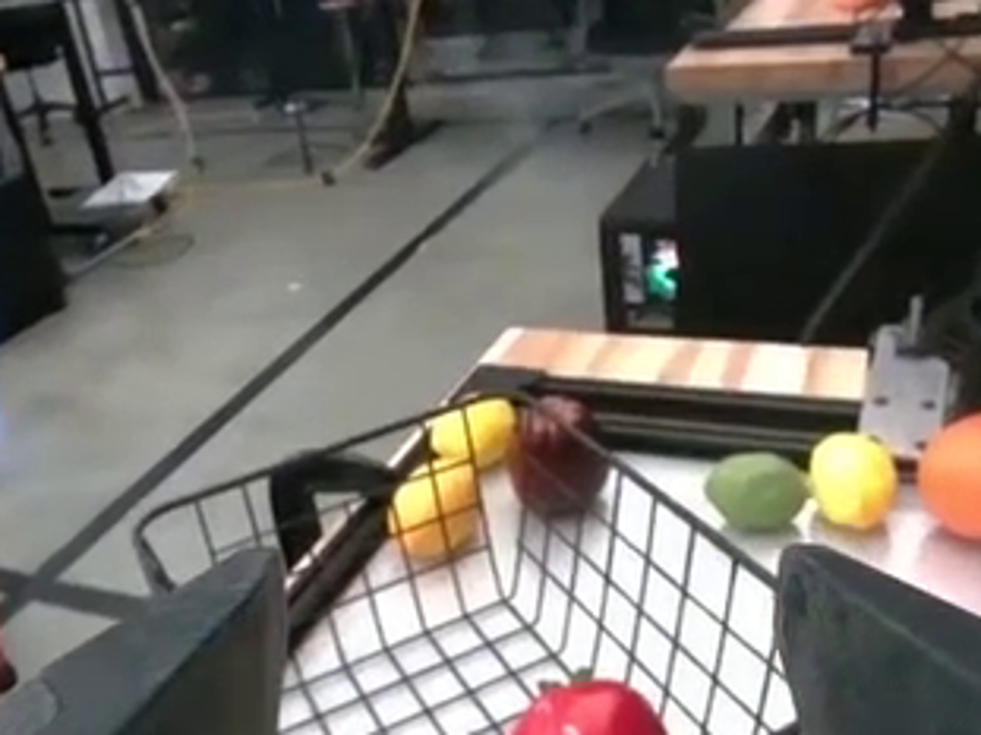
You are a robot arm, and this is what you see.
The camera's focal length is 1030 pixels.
In the robot's view, is the round yellow fruit located at (850,471) wider than 2.6 inches?
1) Yes 2) No
2
To sit in the horizontal centre of the image, should the round yellow fruit located at (850,471) move right or left?
1) right 2) left
2
what sideways direction should the round green pebbled fruit located at (758,490) move in to be centred in the image horizontally?
1) left 2) right
1
